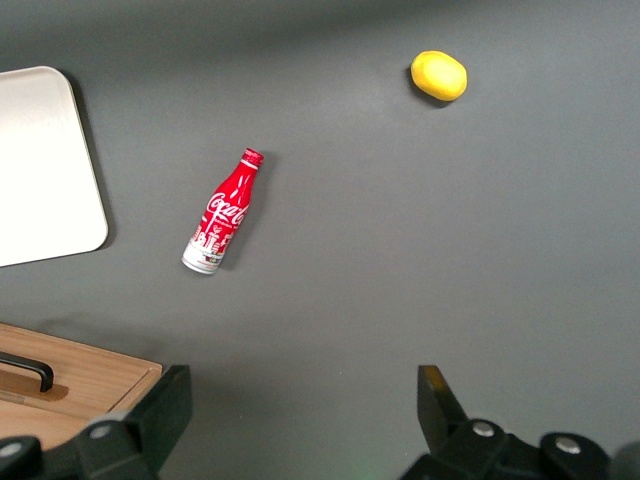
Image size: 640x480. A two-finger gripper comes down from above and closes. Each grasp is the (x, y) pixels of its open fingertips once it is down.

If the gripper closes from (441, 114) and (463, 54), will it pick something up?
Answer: Yes

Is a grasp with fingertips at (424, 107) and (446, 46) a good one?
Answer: Yes

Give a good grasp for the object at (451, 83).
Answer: [[425, 102], [447, 52]]

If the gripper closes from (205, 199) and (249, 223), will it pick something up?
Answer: Yes

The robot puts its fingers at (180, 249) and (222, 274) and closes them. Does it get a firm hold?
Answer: No

